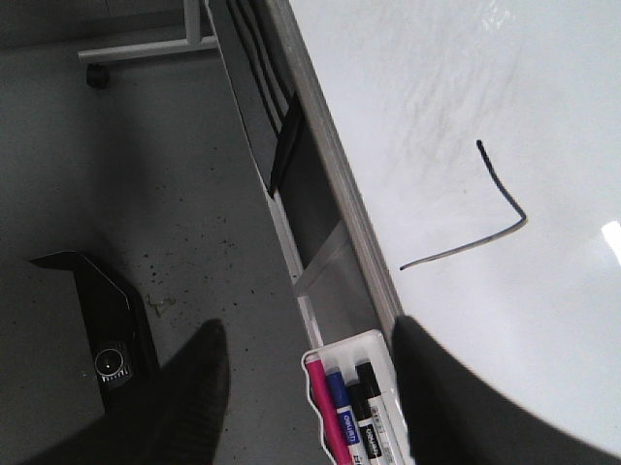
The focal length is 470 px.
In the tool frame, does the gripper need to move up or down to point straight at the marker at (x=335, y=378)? Down
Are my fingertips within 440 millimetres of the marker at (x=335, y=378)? Yes
